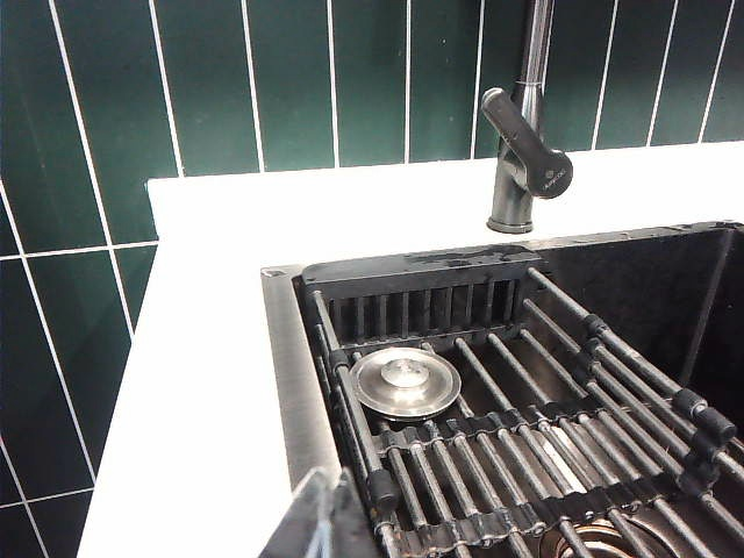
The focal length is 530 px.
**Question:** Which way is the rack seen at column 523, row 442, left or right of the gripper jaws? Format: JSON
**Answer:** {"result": "right"}

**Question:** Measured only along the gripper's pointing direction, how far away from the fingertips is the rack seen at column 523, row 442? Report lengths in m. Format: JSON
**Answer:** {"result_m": 0.21}

